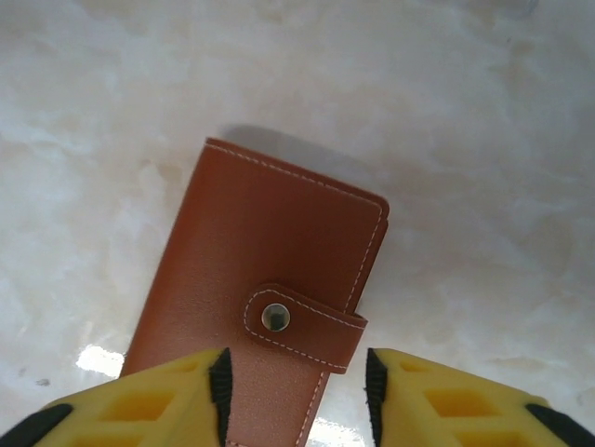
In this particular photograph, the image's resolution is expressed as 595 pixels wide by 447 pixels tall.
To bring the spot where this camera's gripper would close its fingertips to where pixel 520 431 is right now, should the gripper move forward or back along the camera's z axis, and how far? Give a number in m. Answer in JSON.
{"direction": "back", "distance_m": 0.037}

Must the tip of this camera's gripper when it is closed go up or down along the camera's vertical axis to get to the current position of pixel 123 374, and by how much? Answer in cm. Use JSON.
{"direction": "down", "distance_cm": 2.0}

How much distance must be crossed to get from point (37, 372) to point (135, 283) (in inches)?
2.20

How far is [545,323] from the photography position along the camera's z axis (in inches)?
5.87

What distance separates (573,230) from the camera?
0.488ft

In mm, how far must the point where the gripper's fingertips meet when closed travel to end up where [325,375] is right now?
45

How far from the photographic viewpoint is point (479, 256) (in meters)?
0.15

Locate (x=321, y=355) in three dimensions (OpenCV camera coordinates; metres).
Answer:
(0.008, 0.046, 0.131)

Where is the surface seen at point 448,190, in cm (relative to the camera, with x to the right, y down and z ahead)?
(6.2, -1.5, 14.9)

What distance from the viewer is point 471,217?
0.489 feet

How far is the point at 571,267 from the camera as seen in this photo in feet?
0.49

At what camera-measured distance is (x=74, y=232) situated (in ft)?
0.49

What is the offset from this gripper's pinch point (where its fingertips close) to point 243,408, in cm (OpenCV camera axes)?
(-2.1, 3.1, 4.0)

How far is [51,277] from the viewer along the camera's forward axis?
0.493 ft

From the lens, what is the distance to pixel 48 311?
0.15m

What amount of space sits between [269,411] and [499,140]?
0.14m

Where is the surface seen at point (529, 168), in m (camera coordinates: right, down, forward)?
(0.095, -0.024, 0.149)

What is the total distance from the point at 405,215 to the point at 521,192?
0.159ft

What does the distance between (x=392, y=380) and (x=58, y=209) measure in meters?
0.15

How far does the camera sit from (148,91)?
14.9cm

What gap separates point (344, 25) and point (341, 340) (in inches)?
4.88

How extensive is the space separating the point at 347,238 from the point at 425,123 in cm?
6.1
